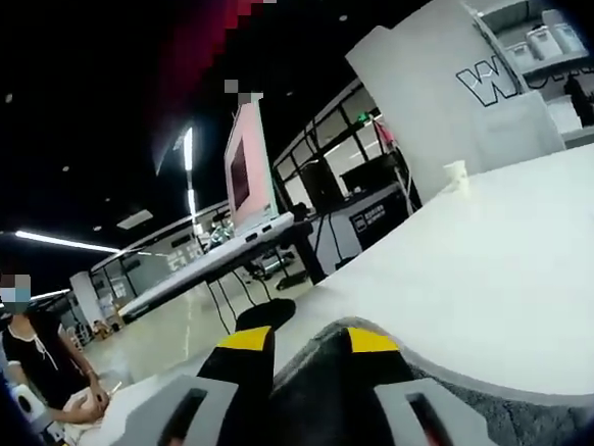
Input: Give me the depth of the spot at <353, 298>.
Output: 0.26 m from the camera.
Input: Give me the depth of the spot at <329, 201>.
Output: 2.51 m from the camera.
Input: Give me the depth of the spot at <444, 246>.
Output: 0.26 m from the camera.
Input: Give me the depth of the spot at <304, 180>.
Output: 2.62 m from the camera.
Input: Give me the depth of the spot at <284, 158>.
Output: 5.14 m from the camera.
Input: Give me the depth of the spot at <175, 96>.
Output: 0.36 m from the camera.
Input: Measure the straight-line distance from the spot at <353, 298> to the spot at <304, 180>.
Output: Roughly 2.44 m.
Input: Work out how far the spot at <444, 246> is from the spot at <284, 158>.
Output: Approximately 5.16 m.
